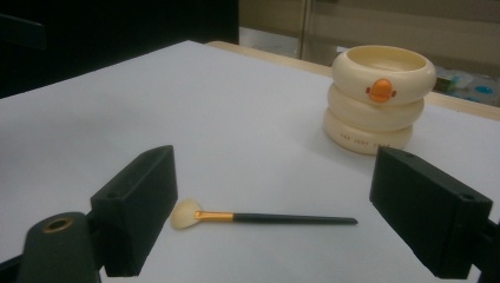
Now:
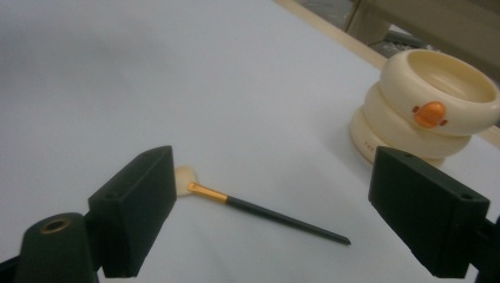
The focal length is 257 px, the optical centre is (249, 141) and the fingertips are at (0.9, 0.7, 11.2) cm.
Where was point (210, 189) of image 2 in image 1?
[215, 212]
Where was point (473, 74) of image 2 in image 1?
[404, 53]
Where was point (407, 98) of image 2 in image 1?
[358, 84]
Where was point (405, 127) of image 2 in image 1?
[367, 109]
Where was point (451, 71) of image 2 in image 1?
[386, 57]
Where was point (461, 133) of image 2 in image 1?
[413, 99]
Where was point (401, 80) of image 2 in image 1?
[349, 72]
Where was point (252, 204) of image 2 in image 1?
[257, 214]
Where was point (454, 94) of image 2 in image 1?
[394, 70]
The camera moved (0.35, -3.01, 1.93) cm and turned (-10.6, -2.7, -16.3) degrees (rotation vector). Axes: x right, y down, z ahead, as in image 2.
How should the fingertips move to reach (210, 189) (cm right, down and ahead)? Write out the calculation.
In image 1: (215, 212)
Lens distortion: small
With the camera's turn undone = (215, 212) rotated by (10.6, 2.7, 16.3) degrees = (217, 153)
Shift in y = 153 - 189 = -36 px
Pixels from centre = 153 - 141 = 12 px
Depth = (focal length · move down - pixels from centre · move ahead) / shift = (257 · (-3.01) - 12 · 1.93) / (-36) = (-773.57 - 23.16) / (-36) = -796.73 / (-36) = 22.1 cm
Right of the camera = (x - centre x) · depth / focal length = (210 - 249) · 22.1 / 257 = -3.4 cm
Down from the camera = (y - centre y) · depth / focal length = (189 - 141) · 22.1 / 257 = 4.1 cm
Offset = (right, down, depth) - fingertips = (-3.4, 4.1, 22.1) - (0.9, 0.7, 11.2) = (-4.3, 3.4, 10.9) cm
Between the fingers? no
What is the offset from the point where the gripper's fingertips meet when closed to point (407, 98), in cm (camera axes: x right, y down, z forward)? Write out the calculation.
In image 1: (358, 84)
Lens distortion: small
With the camera's turn undone = (358, 84) rotated by (10.6, 2.7, 16.3) degrees = (398, 68)
Shift in y = 68 - 98 = -30 px
Pixels from centre = 68 - 141 = -73 px
Depth = (focal length · move down - pixels from centre · move ahead) / shift = (257 · (-3.01) - (-73) · 1.93) / (-30) = (-773.57 - (-140.89)) / (-30) = -632.68 / (-30) = 21.1 cm
Right of the camera = (x - centre x) · depth / focal length = (407 - 249) · 21.1 / 257 = 13.0 cm
Down from the camera = (y - centre y) · depth / focal length = (98 - 141) · 21.1 / 257 = -3.5 cm
Offset = (right, down, depth) - fingertips = (13.0, -3.5, 21.1) - (0.9, 0.7, 11.2) = (12.1, -4.2, 9.9) cm
Between the fingers? no
